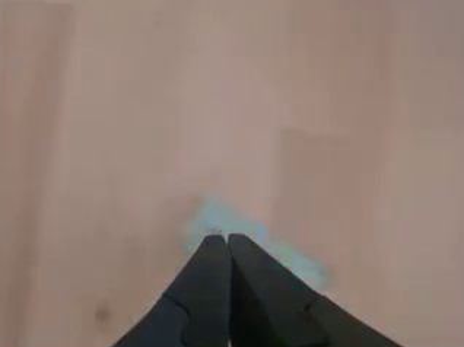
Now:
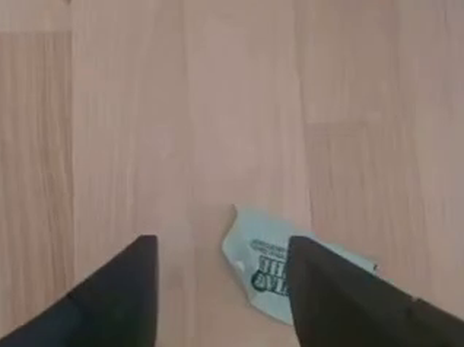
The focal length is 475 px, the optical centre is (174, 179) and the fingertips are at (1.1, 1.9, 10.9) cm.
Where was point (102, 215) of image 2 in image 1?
[75, 184]
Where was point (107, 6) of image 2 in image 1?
out of view
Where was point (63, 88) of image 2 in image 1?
[57, 58]
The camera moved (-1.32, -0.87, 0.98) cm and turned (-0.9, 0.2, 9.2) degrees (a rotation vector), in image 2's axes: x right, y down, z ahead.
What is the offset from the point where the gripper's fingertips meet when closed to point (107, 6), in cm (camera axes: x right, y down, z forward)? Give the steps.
Same point in image 1: out of view, so can't triangulate
Depth by eye ≈ 19.5 cm
Right of the camera = (x − centre x) × depth ÷ focal length = (107 − 174) × 19.5 ÷ 475 = -2.8 cm
Down from the camera = (y − centre y) × depth ÷ focal length = (6 − 179) × 19.5 ÷ 475 = -7.1 cm
From the fingertips = (right, down, depth) − fingertips = (-2.8, -7.1, 19.5) − (1.1, 1.9, 10.9) = (-3.9, -9.0, 8.6) cm
Would closing now pinch that exact spot? no
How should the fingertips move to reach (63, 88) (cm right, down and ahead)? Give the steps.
Same point in image 1: (57, 58)
Lens distortion: small
Without the rotation = (57, 58) rotated by (0.9, -0.2, -9.2) degrees = (36, 70)
Disparity in x = 36 − 63 = -27 px
Pixels from centre = 36 − 174 = -138 px
Depth = (focal length × move right − pixels from centre × move ahead) ÷ disparity = (475 × (-1.32) − (-138) × 0.98) ÷ (-27) = (-627 − (-135.24)) ÷ (-27) = -491.76 ÷ (-27) = 18.2 cm
Right of the camera = (x − centre x) × depth ÷ focal length = (63 − 174) × 18.2 ÷ 475 = -4.3 cm
Down from the camera = (y − centre y) × depth ÷ focal length = (88 − 179) × 18.2 ÷ 475 = -3.5 cm
From the fingertips = (right, down, depth) − fingertips = (-4.3, -3.5, 18.2) − (1.1, 1.9, 10.9) = (-5.4, -5.4, 7.3) cm
Would closing now pinch that exact spot? no
